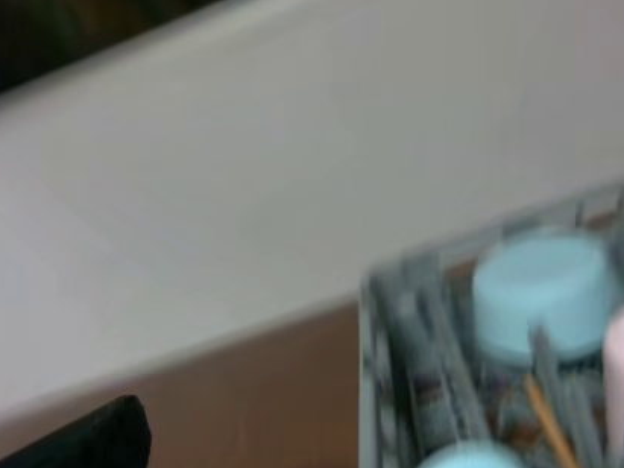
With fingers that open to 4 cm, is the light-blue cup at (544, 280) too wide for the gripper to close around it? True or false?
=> True
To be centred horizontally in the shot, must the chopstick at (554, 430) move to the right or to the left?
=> Left
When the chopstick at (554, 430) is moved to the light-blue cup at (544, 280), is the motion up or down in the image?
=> Up
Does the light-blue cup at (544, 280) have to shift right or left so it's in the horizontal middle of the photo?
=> Left
